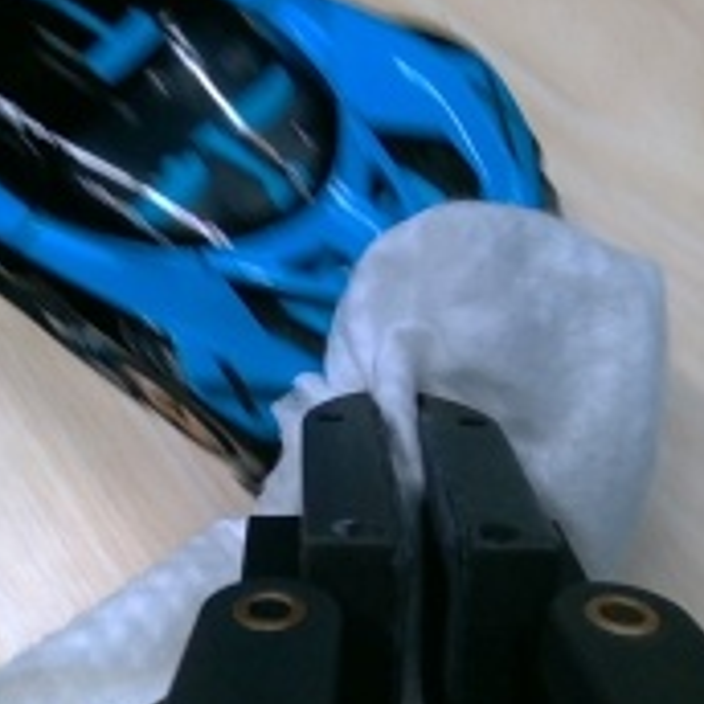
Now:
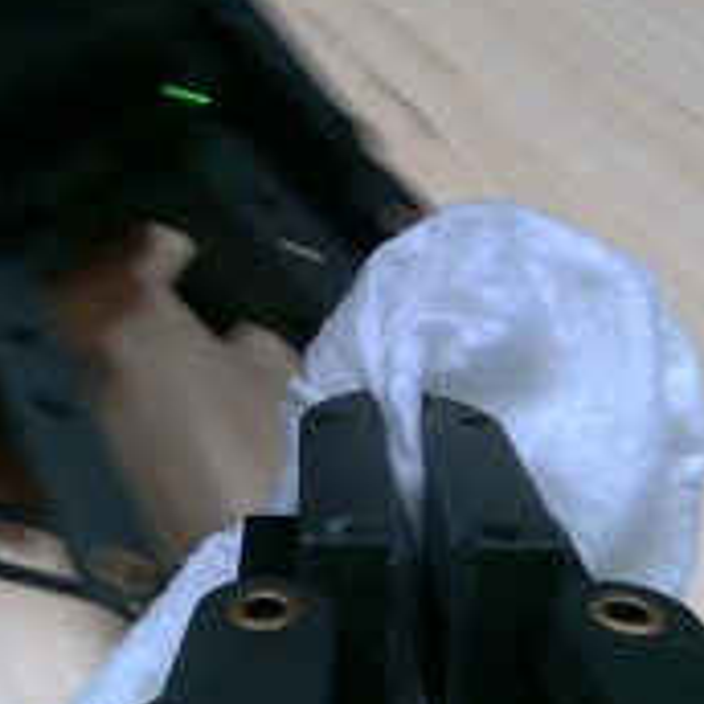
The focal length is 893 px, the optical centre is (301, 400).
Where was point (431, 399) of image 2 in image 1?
moved
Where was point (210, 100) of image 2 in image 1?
out of view
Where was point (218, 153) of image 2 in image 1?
out of view
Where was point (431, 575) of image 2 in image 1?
on the gripper
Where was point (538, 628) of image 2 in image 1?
on the gripper
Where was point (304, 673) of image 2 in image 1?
on the gripper
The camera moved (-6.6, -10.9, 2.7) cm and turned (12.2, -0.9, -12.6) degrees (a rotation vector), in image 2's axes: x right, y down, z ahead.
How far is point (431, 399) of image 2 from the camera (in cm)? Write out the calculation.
In image 1: it moved, so can't triangulate
Estimated depth: about 8.8 cm
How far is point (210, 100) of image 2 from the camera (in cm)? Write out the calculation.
In image 1: out of view, so can't triangulate
Estimated depth: about 13.2 cm
